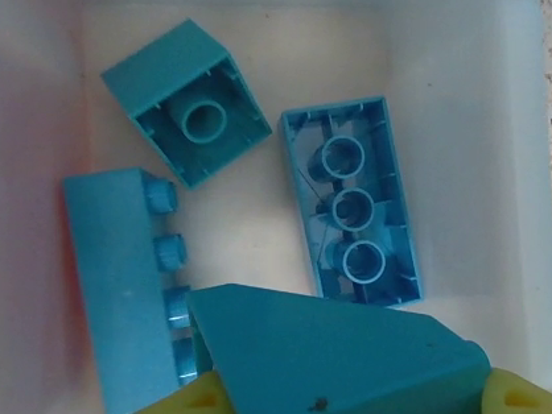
Suppose someone pokes the blue lego at column 181, row 88 so it slides right in the picture; does it go away from the centre or toward the centre of the frame?
toward the centre
Would pushing the blue brick at column 347, row 185 to the right, as seen from the camera, move it toward the blue lego at column 181, row 88?
no
